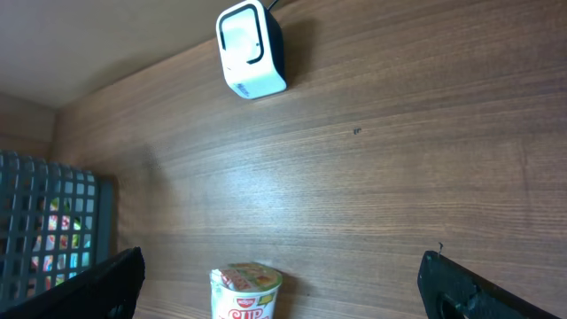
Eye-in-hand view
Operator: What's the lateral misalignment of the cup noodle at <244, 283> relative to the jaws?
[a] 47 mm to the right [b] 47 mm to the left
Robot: b
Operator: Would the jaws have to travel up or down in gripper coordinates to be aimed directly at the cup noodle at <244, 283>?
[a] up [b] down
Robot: b
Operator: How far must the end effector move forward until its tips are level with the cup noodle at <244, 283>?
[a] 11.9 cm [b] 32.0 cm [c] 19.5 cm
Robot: c
